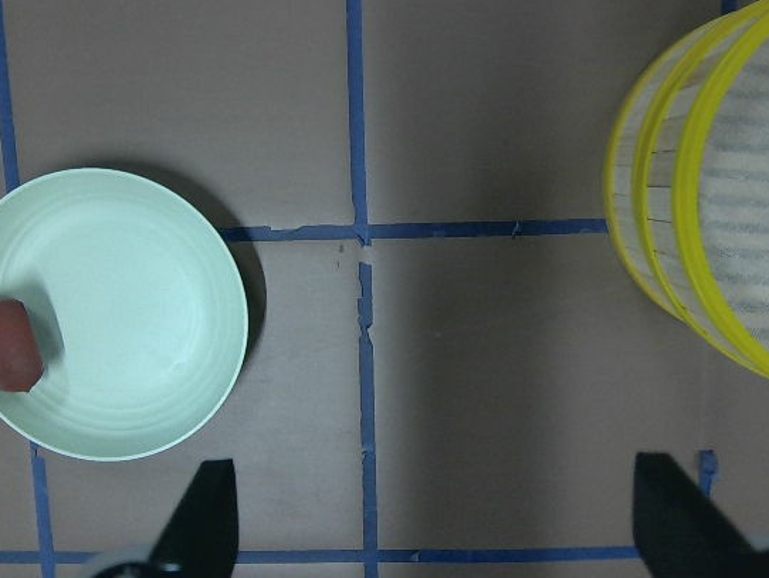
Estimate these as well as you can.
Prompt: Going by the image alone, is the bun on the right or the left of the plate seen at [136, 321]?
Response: left

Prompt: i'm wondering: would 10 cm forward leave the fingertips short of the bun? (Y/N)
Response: Y

